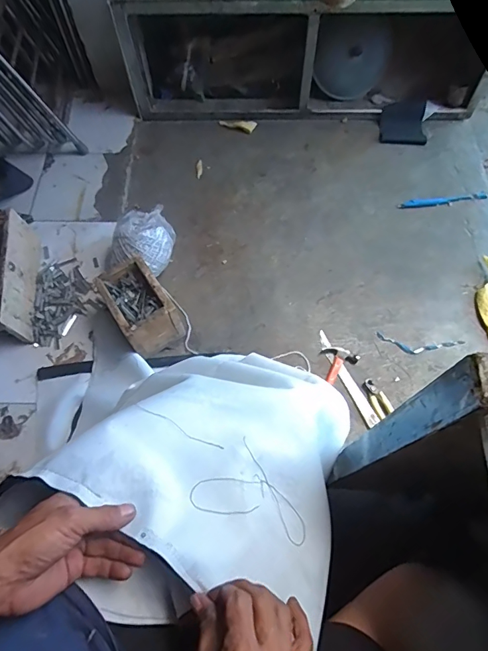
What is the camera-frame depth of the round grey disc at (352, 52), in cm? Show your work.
Edges: (351, 14), (351, 100)
Physical size parallel to the image plane ≈ 29.2 cm
Size in pixels = 100 − 14 = 86 px
Focal length ≈ 420 px
Distance = focal length × physical size / size in pixels = 420 × 29.2 / 86 = 142.6 cm
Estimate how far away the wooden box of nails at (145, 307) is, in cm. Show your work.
Edges: (116, 267), (166, 348)
Physical size parallel to the image plane ≈ 25.8 cm
Size in pixels = √((166 − 116)² + (348 − 267)²) = 95 px
Distance = focal length × physical size / size in pixels = 420 × 25.8 / 95 = 114.1 cm
